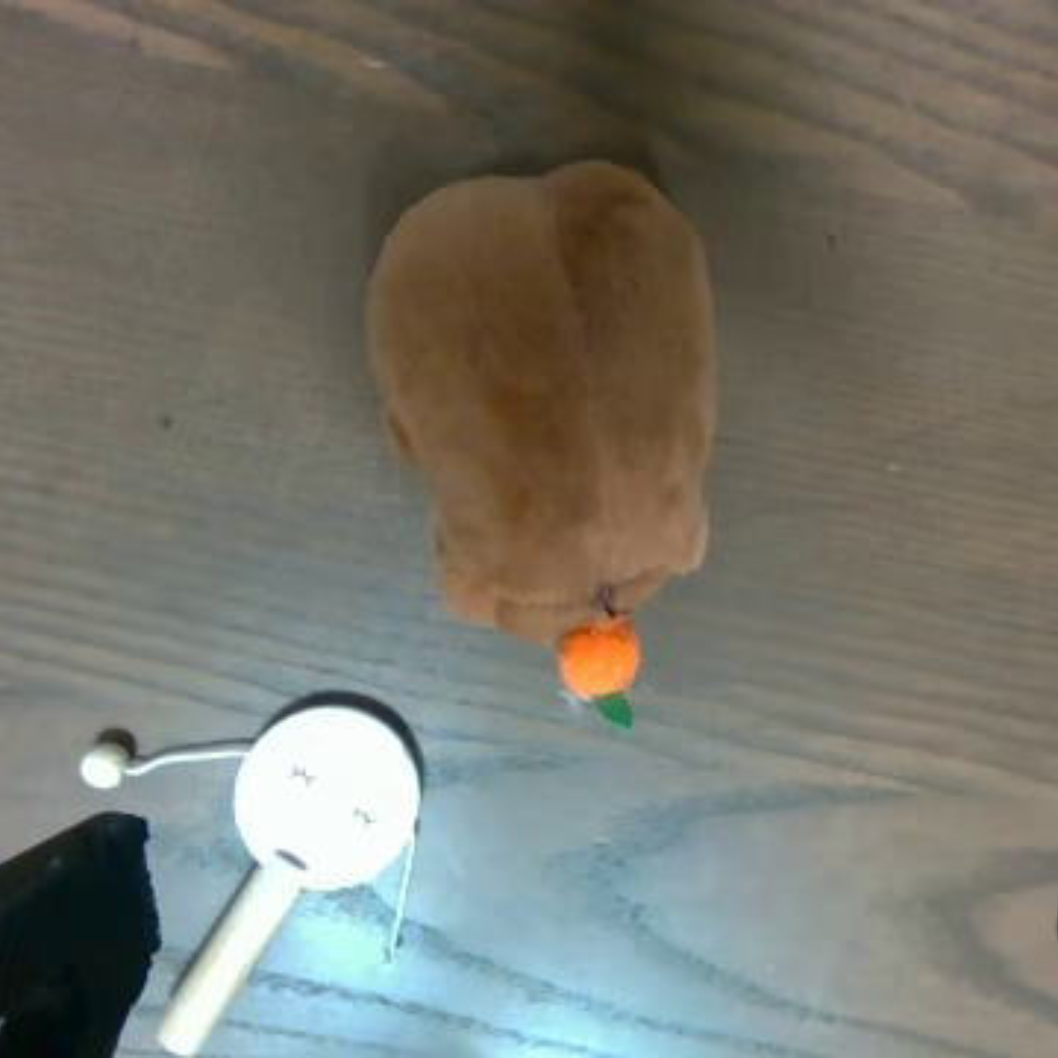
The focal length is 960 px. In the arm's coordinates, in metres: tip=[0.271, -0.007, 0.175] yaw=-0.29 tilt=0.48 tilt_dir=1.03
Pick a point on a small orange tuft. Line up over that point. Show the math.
Small orange tuft: pixel (603, 645)
Where the gripper would land: (506, 651)
Gap right in the picture ≈ 0.022 m
Gap up in the picture ≈ 0.008 m
Picture right, in the arm's axes = (cos(yaw), sin(yaw)) = (cos(-0.29), sin(-0.29)) = (0.958, -0.286)
Picture up, in the arm's axes = (-sin(yaw), cos(yaw)) = (0.286, 0.958)
Move = gap right × picture right + gap up × picture up = 0.022 × (0.958, -0.286) + 0.008 × (0.286, 0.958) = (0.023, 0.001) m
New position = tip + move = (0.271, -0.007) + (0.023, 0.001) = (0.294, -0.006) m
Length of the move = √(0.023² + 0.001²) = 0.023 m
Lined up before moving (within 0.02 m)? 0.023 ≥ 0.02, so no
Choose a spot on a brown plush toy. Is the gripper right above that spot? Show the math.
Brown plush toy: pixel (539, 304)
Where the gripper would land: (506, 651)
Gap right in the picture ≈ 0.002 m
Gap up in the picture ≈ 0.082 m
Picture right, in the arm's axes = (cos(yaw), sin(yaw)) = (cos(-0.29), sin(-0.29)) = (0.958, -0.286)
Picture up, in the arm's axes = (-sin(yaw), cos(yaw)) = (0.286, 0.958)
Move = gap right × picture right + gap up × picture up = 0.002 × (0.958, -0.286) + 0.082 × (0.286, 0.958) = (0.025, 0.078) m
New position = tip + move = (0.271, -0.007) + (0.025, 0.078) = (0.296, 0.071) m
Length of the move = √(0.025² + 0.078²) = 0.082 m
Lined up (within 0.02 m)? 0.082 ≥ 0.02, so no
